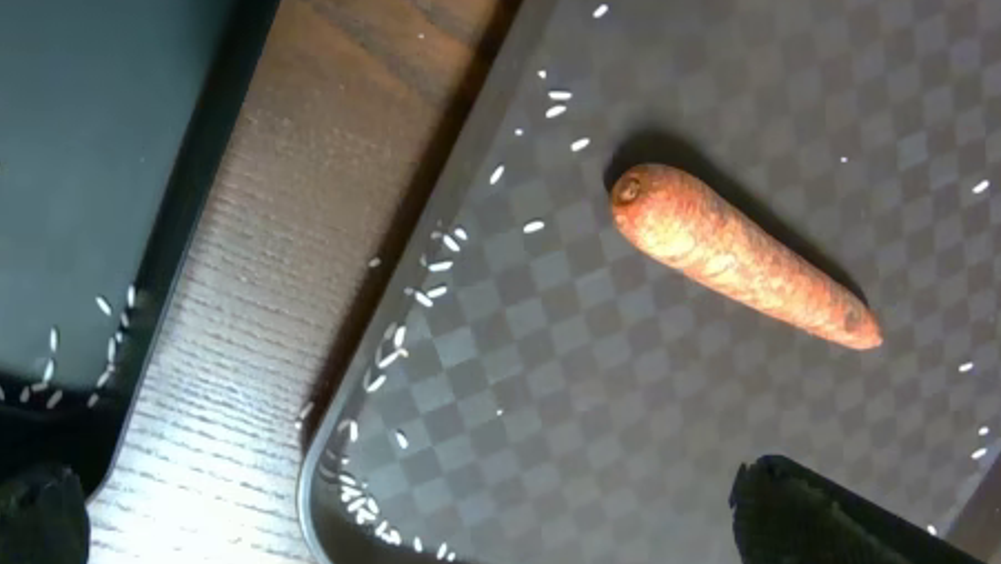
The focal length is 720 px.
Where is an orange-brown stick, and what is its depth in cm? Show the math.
Location: (678, 220)
Endpoints: (727, 296), (766, 234)
Apparent span = sqrt((766 - 727)^2 + (296 - 234)^2) = 73 px
Real span: about 2.3 cm
Depth = focal length * real span / apparent span = 720 * 2.3 / 73 = 22.7 cm
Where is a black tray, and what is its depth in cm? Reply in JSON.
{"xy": [100, 41], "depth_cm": 18.7}
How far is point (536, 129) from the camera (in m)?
0.218
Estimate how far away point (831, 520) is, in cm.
7.4
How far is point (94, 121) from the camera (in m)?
0.192
